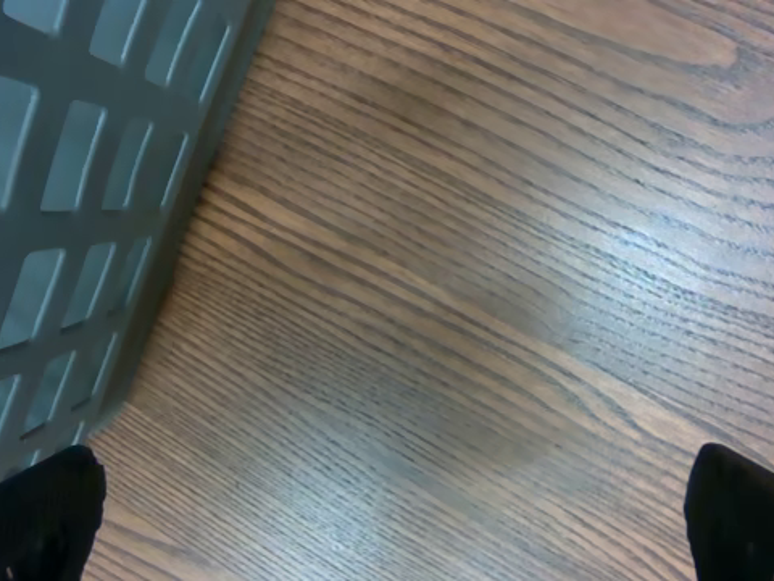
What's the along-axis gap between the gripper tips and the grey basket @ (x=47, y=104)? around 0.058 m
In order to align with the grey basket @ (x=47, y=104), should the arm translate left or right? left
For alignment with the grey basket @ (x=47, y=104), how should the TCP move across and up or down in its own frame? left 0.078 m and up 0.058 m
